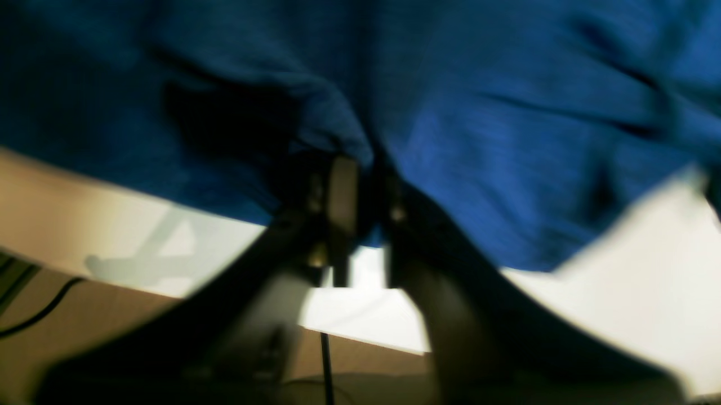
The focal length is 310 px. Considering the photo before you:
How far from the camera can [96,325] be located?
978 millimetres

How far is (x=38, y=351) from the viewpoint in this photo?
976mm
